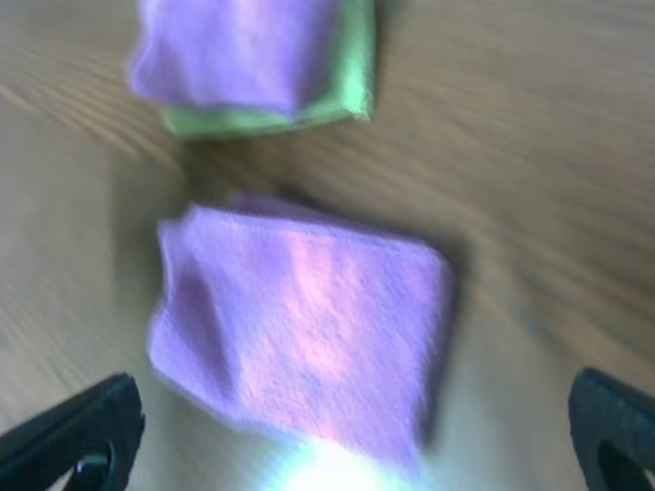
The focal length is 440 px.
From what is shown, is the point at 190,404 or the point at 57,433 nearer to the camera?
the point at 57,433

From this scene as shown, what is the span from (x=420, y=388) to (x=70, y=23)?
49.9 centimetres

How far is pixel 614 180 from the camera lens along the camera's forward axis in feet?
0.741

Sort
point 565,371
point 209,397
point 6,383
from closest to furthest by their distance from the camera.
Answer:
point 565,371 < point 209,397 < point 6,383

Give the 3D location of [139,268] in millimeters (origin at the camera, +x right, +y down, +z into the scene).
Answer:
(-138, 17, 332)

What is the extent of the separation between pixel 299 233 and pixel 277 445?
4.88 inches

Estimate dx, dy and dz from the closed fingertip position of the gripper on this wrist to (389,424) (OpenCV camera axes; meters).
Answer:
(0.025, 0.050, 0.113)

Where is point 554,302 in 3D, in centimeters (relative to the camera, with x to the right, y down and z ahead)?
(11.7, 2.9, 22.1)

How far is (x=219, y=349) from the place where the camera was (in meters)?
0.241

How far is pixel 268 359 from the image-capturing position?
0.762ft

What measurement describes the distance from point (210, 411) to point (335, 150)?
0.606ft

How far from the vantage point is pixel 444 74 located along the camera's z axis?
0.928 ft

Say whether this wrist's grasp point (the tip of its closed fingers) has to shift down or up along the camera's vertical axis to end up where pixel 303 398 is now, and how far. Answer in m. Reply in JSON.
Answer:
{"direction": "down", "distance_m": 0.042}

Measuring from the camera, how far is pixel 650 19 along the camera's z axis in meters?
0.243

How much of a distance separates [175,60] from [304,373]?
0.754 feet

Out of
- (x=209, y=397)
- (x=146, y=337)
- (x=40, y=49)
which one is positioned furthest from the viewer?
(x=40, y=49)

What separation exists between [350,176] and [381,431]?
0.155 metres

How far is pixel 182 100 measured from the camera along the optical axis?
1.017 ft

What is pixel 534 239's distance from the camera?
233 mm

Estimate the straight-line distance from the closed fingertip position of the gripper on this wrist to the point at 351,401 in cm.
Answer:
12.6

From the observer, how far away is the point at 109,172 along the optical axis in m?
0.374

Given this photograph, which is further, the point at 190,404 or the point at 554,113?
the point at 190,404

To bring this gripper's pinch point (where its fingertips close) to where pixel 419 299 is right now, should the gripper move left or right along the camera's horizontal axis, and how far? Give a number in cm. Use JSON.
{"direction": "right", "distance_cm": 4.0}

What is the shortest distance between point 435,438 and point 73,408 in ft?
0.629

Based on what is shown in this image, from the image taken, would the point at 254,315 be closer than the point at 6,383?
Yes

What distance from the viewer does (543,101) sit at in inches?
9.94

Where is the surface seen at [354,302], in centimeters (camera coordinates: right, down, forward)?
(1.3, 2.8, 21.8)
